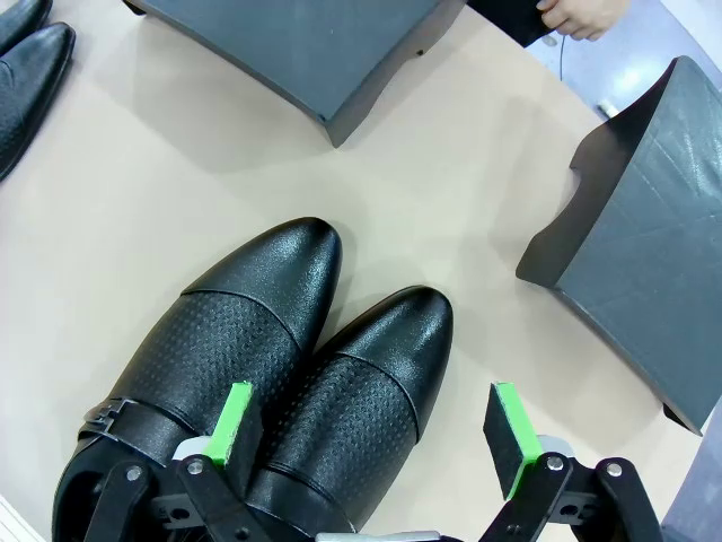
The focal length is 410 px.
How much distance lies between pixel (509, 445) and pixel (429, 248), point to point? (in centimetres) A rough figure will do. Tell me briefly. Straight-line distance, pixel (509, 445) to pixel (429, 248): 18 cm.
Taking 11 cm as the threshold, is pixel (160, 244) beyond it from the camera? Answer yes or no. Yes.
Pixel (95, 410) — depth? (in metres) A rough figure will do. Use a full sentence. Pixel (95, 410) sits 0.17 m from the camera.
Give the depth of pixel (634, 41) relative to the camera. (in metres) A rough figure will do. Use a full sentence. In camera coordinates, pixel (634, 41) has a depth of 1.35 m.
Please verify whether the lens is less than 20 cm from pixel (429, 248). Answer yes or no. No.
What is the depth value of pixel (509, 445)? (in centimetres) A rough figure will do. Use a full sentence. The camera sees pixel (509, 445) at a depth of 11 cm.
